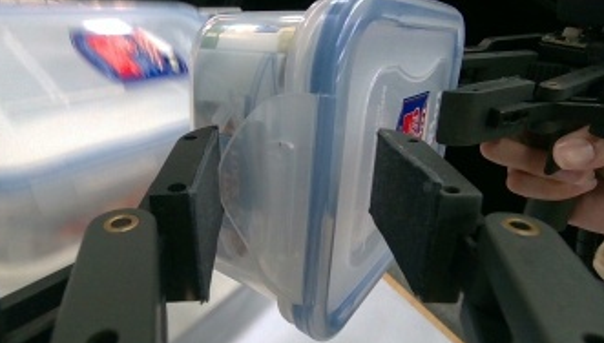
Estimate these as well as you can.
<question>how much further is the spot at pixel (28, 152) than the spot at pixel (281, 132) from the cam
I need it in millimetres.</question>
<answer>35 millimeters</answer>
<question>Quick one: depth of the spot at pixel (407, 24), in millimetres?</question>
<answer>131 millimeters</answer>
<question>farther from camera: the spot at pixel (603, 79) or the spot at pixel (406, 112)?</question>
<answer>the spot at pixel (603, 79)</answer>
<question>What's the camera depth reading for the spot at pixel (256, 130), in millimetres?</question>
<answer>115 millimeters</answer>
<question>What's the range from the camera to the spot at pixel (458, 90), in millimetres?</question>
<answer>166 millimeters</answer>
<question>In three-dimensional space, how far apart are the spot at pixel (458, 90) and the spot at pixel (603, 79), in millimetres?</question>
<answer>76 millimeters</answer>
